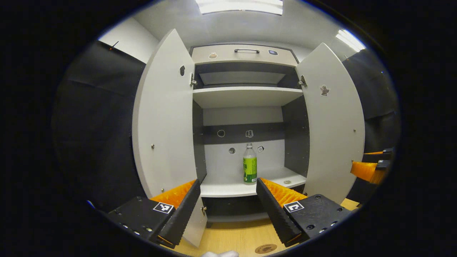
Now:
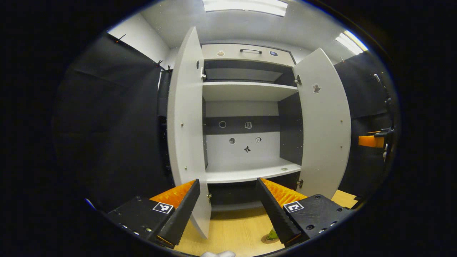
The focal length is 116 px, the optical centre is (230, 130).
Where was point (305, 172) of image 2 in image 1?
[310, 184]
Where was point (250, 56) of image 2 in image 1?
[247, 57]
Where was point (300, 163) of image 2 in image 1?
[305, 175]
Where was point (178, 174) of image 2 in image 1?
hidden
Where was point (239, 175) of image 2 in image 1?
[237, 190]
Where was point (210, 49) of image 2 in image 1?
[203, 51]
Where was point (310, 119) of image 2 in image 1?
[317, 127]
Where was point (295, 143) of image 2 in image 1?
[301, 153]
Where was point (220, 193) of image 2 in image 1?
[218, 204]
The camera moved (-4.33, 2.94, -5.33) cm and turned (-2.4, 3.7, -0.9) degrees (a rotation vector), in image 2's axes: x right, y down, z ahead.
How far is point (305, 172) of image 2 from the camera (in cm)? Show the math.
Same point in image 1: (310, 184)
Lens distortion: too large to triangulate
Depth by eye ≈ 43.0 cm
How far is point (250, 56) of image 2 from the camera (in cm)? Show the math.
Same point in image 1: (247, 57)
Lens distortion: too large to triangulate
Depth by eye ≈ 42.2 cm
